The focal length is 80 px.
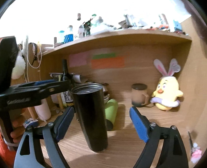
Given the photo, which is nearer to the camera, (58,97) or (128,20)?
(128,20)

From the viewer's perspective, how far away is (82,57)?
0.516 m

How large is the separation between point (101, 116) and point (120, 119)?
0.748 ft

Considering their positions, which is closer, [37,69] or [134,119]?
[134,119]

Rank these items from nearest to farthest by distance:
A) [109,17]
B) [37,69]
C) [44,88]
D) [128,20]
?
[44,88]
[128,20]
[37,69]
[109,17]

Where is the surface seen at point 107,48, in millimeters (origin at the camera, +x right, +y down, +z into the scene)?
(27, -210, 455)

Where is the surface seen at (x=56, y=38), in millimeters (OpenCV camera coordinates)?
(-253, -248, 340)

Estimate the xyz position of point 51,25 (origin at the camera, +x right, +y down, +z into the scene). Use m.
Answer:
(-0.490, -0.561, 0.502)

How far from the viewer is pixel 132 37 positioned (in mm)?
260

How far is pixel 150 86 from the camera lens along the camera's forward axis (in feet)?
1.459

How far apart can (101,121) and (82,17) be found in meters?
0.647

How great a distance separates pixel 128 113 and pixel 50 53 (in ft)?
1.703

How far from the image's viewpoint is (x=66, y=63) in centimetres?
37.5

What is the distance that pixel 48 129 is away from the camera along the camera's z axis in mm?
59

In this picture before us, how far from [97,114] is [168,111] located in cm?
40.2

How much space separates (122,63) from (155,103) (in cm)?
29.2

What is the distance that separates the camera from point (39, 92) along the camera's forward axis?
0.083m

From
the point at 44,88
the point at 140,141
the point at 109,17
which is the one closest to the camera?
the point at 44,88

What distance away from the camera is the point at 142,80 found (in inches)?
17.76

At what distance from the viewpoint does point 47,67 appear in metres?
0.432

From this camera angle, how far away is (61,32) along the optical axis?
15.05 inches

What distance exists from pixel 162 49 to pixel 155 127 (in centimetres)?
48.4
